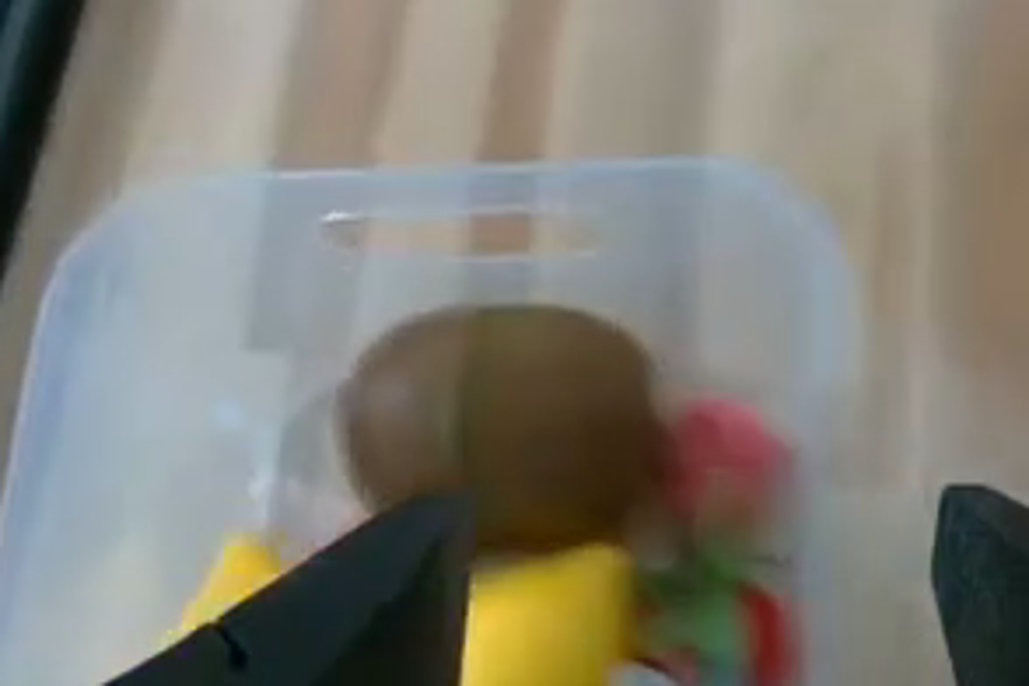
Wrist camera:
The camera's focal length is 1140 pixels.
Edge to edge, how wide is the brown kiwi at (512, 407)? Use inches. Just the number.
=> 2.5
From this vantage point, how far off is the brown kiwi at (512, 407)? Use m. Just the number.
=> 0.212
